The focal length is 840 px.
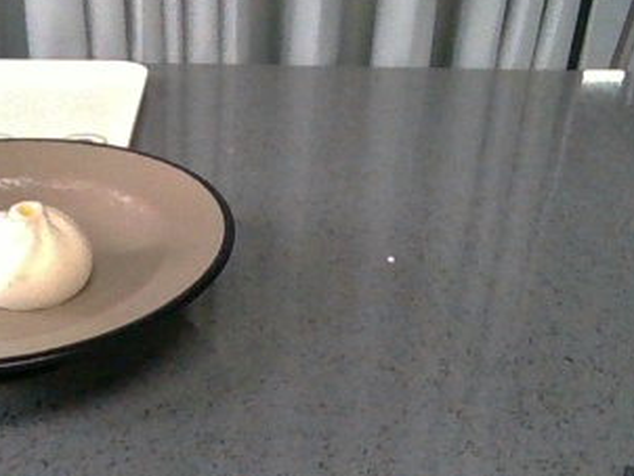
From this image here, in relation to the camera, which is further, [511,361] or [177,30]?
[177,30]

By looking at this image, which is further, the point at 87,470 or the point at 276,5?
the point at 276,5

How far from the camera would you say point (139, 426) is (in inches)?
12.78

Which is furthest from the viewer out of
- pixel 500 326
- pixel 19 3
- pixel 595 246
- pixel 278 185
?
pixel 19 3

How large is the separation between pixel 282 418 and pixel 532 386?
11.2 cm

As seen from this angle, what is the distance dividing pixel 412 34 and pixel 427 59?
0.110ft

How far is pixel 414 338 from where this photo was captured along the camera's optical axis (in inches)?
15.77

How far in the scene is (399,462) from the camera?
321 mm

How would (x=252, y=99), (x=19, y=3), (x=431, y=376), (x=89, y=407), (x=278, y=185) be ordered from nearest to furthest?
(x=89, y=407) → (x=431, y=376) → (x=278, y=185) → (x=252, y=99) → (x=19, y=3)

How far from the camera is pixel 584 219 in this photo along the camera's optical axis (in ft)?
1.765

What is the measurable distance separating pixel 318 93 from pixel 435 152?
14.7 cm

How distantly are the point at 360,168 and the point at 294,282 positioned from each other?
0.559 ft

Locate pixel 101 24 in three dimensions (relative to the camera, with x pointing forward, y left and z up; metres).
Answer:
(0.774, 0.201, 0.200)

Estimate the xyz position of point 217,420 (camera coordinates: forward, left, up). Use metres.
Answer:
(0.334, 0.041, -0.074)

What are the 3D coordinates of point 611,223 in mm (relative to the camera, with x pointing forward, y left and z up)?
(534, -175, 8)

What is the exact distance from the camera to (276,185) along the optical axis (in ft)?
1.822

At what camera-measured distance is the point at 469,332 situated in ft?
1.345

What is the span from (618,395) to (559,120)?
37.0 cm

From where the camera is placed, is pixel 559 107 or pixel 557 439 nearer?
pixel 557 439

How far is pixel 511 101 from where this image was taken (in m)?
0.740

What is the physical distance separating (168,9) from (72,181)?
1.235ft

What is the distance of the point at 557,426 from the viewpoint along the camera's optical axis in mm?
351

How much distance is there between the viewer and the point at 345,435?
33.3 centimetres
